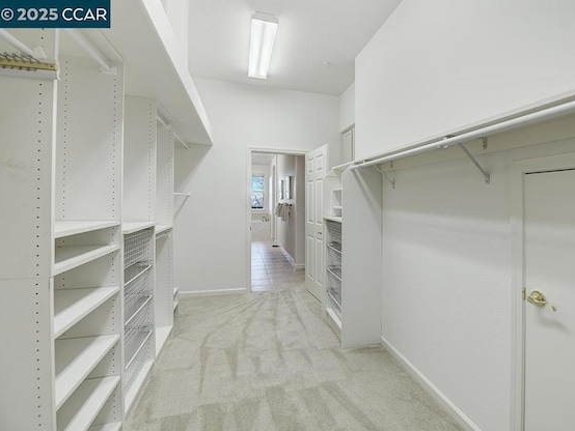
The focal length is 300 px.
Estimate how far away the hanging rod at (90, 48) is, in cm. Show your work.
Endpoints: (70, 29), (112, 73)
True size ≈ 28.8 cm
Apparent size = √((112 - 70)² + (73 - 29)²) = 61 px
Depth = focal length · true size / apparent size = 300 · 28.8 / 61 = 141.6 cm
